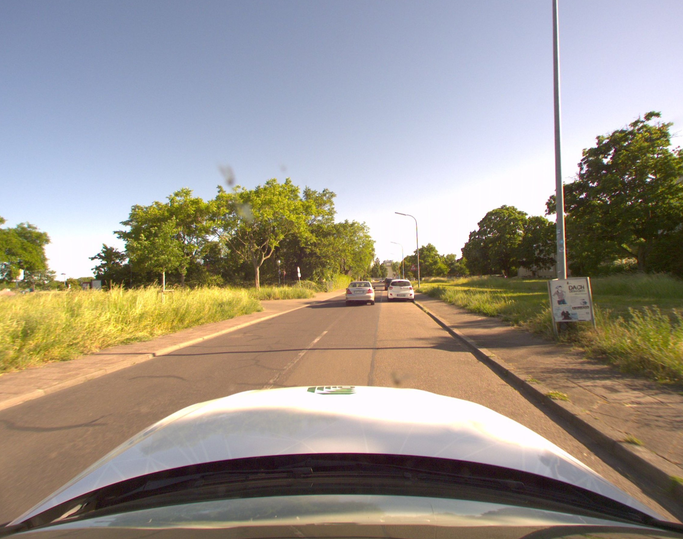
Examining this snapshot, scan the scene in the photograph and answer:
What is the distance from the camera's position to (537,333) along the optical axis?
7.00 metres

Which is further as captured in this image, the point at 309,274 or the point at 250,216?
the point at 309,274

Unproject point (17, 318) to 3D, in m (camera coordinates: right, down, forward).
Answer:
(-8.34, 1.24, 7.10)

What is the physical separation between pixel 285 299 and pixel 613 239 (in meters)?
26.3

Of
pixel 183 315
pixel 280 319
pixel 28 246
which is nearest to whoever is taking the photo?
pixel 183 315

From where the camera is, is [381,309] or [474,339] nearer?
[474,339]

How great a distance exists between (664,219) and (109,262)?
2073 inches

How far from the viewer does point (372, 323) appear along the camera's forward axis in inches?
402

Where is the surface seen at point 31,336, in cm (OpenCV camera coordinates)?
(-667, 142, 594)

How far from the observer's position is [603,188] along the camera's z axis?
21776 mm

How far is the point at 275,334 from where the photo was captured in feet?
28.5

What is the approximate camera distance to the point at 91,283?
3455cm

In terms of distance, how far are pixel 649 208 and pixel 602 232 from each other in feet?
8.69

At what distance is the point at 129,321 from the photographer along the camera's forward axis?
27.2 ft

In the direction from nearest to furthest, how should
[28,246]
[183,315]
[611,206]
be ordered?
1. [183,315]
2. [611,206]
3. [28,246]

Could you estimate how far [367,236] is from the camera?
194 ft

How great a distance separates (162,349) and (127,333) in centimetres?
191

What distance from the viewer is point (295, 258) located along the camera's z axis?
36.7 metres

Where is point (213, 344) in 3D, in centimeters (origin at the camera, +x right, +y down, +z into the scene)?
(-342, 198, 763)

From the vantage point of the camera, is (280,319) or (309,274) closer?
(280,319)

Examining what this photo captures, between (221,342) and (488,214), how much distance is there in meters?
70.7

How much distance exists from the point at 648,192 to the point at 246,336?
26.3 meters

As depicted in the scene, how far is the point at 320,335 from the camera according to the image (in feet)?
26.6
